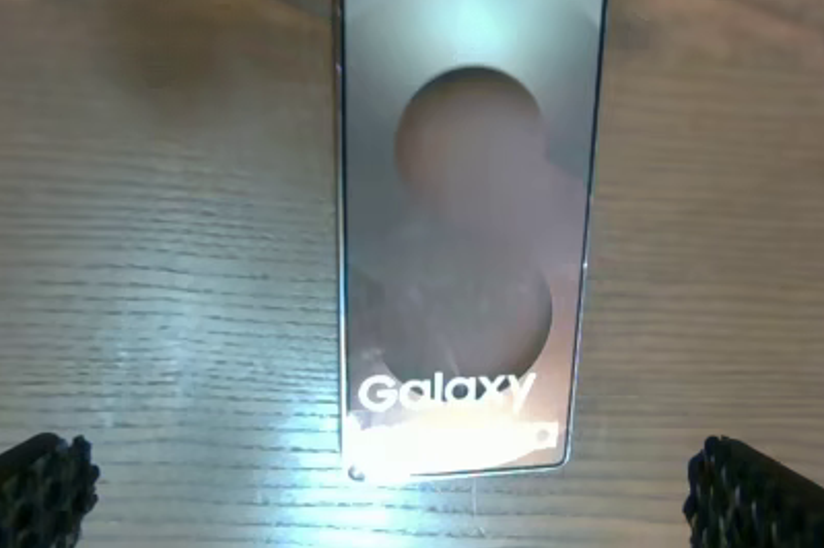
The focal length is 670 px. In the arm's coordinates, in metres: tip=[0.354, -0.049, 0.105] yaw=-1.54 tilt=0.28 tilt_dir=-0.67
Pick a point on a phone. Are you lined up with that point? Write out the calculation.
Phone: at (470, 31)
Where the gripper would land: (317, 259)
Offset right in the image ~ 0.043 m
Offset up in the image ~ 0.068 m
Image right, in the arm's axes = (cos(yaw), sin(yaw)) = (cos(-1.54), sin(-1.54)) = (0.031, -1.000)
Image up, in the arm's axes = (-sin(yaw), cos(yaw)) = (1.000, 0.031)
Move = offset right * image right + offset up * image up = 0.043 * (0.031, -1.000) + 0.068 * (1.000, 0.031) = (0.069, -0.041) m
Goal = tip + move = (0.354, -0.049) + (0.069, -0.041) = (0.423, -0.090) m
Distance to move = sqrt(0.069**2 + (-0.041)**2) = 0.080 m
Lined up (within 0.02 m)? 0.080 >= 0.02, so no
